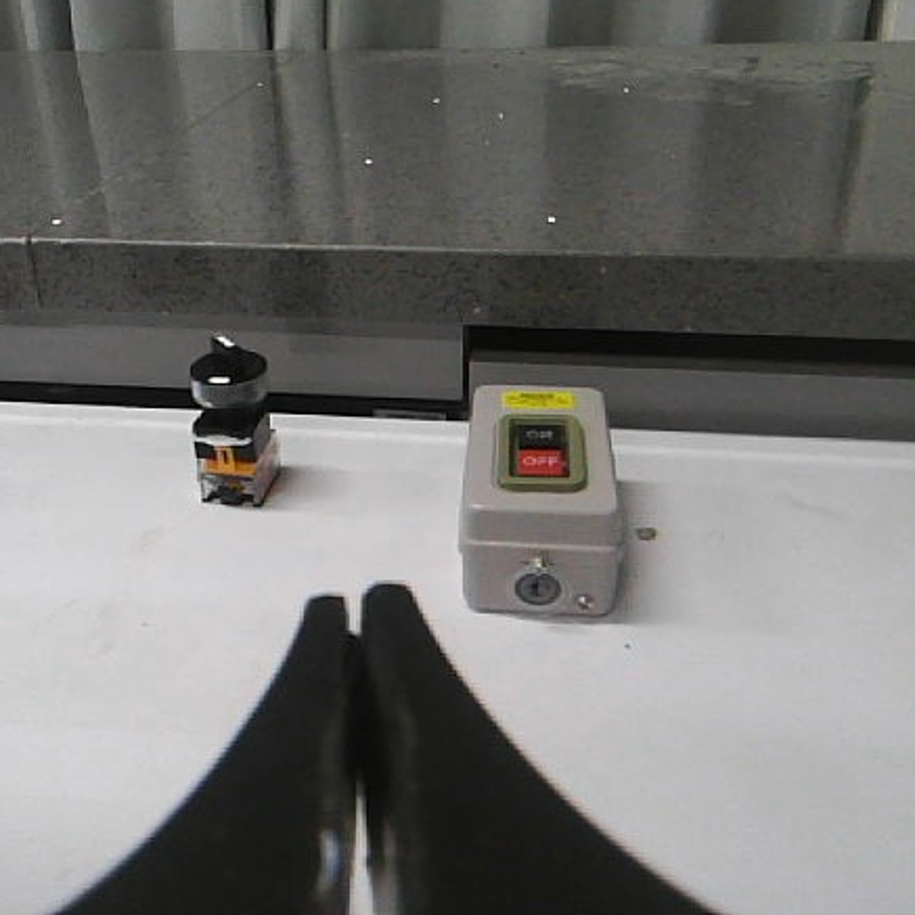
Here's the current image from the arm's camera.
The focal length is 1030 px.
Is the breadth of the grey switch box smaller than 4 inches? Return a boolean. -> true
